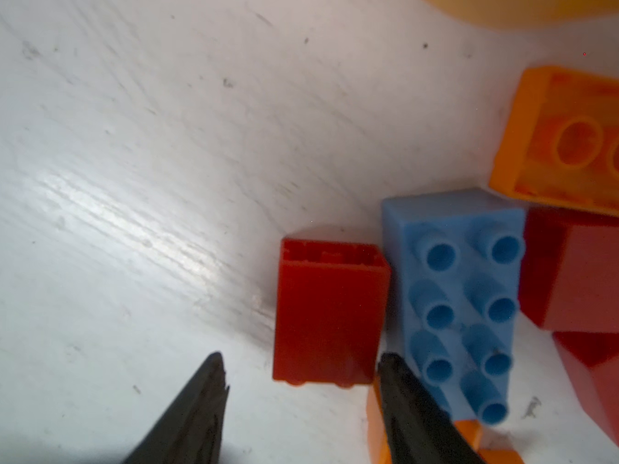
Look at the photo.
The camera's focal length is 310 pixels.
What's the tool-frame vertical offset between the gripper's line and the blue brick located at (x=451, y=236)?
4.1 cm up
Is it a move to the right to line the TCP up with the orange brick located at (x=617, y=147)?
yes
does the gripper need to shift right to line up with the red lego located at (x=332, y=276)
yes
Relative to my fingertips, how far to the side is the blue brick located at (x=451, y=236)?
4.1 cm right
What's the z-distance of the orange brick located at (x=617, y=147) from the camera?
about 8.5 cm
Does the hand have to go higher or lower in its camera image to point at the red lego located at (x=332, y=276)?
up
Find how much the orange brick located at (x=617, y=147) is above or below the end effector axis, per the wrist camera.
5.9 cm up
